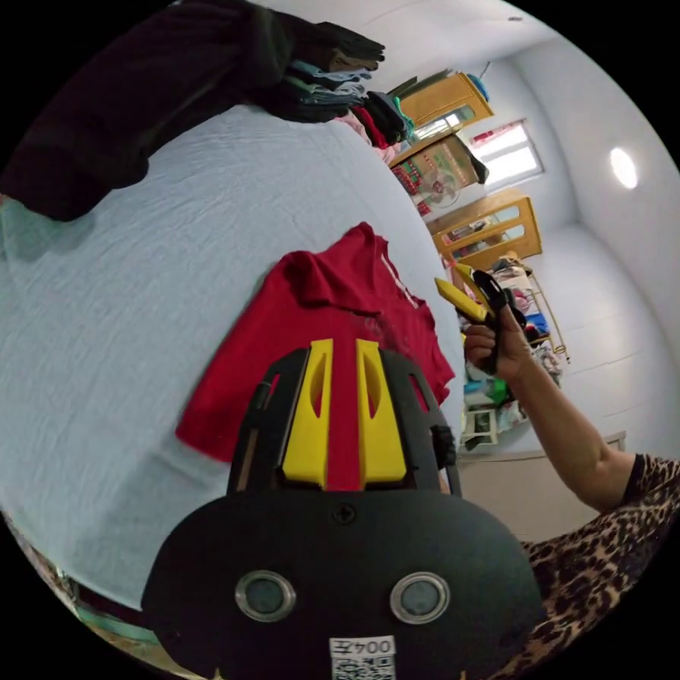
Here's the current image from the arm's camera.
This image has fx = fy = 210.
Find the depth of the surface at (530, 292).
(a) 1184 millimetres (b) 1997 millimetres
(b)
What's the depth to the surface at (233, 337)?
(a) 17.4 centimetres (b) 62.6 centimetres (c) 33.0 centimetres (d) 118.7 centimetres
(a)
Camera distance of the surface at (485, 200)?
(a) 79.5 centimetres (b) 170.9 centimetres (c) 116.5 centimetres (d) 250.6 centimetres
(d)
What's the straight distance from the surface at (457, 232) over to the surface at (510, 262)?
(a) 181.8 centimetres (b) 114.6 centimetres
(b)
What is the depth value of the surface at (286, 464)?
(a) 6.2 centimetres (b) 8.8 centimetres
(a)
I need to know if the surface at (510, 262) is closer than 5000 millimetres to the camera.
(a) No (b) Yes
(b)
